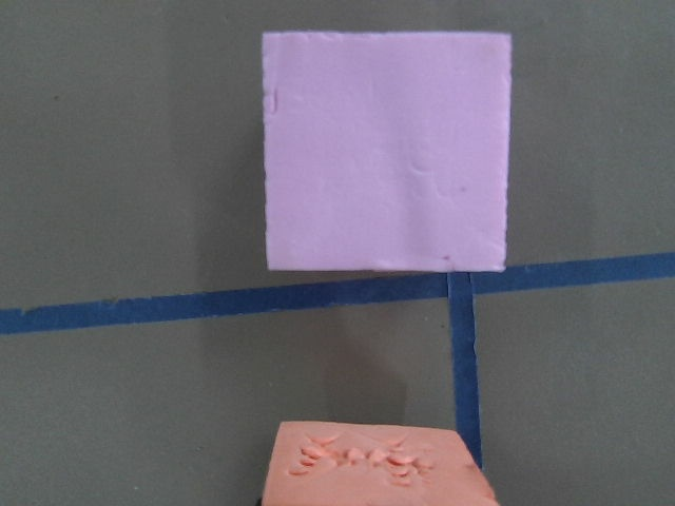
* **distance from camera to point (x=670, y=370):** 7.6 inches
* **the pale pink block at (x=385, y=151) z-depth:** 4.8 inches
* **measured depth of the orange block at (x=370, y=469):** 5.4 inches
* **real distance the orange block at (x=370, y=469) to the pale pink block at (x=385, y=151):** 3.5 inches
* **distance camera to point (x=474, y=310):** 7.4 inches
